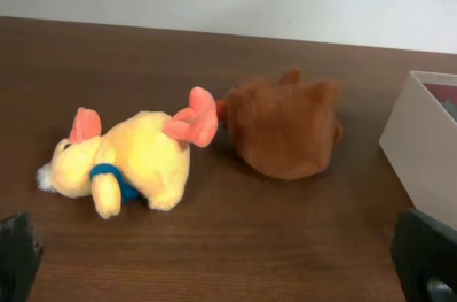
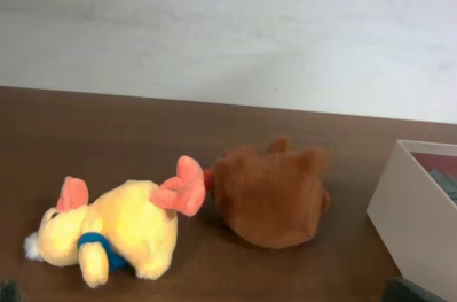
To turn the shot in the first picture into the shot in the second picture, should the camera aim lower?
no
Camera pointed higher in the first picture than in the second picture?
no
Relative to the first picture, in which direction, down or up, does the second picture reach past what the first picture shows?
up
